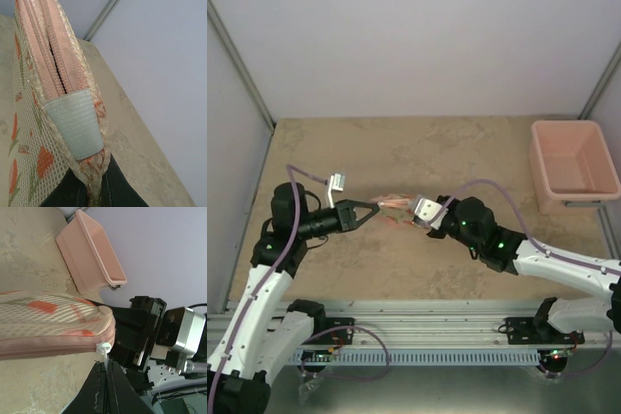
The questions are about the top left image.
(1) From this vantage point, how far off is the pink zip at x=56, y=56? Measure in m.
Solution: 0.068
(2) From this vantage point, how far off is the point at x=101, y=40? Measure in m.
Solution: 0.768
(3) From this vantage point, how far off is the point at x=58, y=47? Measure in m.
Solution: 0.068
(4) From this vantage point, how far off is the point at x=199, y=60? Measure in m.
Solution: 0.517
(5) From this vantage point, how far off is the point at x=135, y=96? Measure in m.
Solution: 0.666
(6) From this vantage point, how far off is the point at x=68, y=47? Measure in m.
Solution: 0.070
